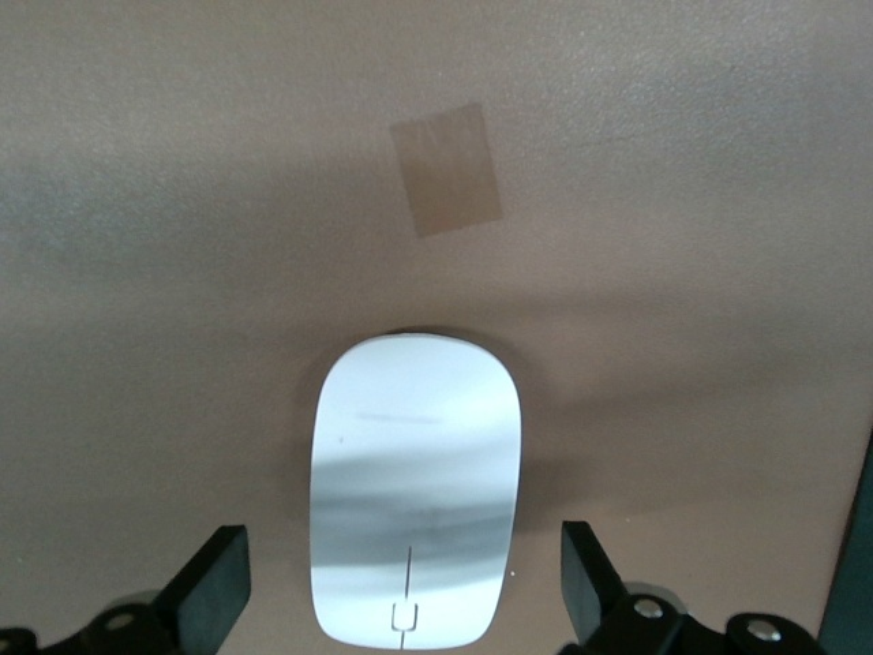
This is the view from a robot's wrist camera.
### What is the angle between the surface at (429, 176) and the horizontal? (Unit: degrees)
0

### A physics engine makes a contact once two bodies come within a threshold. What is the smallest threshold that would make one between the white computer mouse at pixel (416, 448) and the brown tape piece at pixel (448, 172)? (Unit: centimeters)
2.7

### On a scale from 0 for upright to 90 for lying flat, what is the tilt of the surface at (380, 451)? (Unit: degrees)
83

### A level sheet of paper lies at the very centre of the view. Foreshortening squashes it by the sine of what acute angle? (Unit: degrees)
73

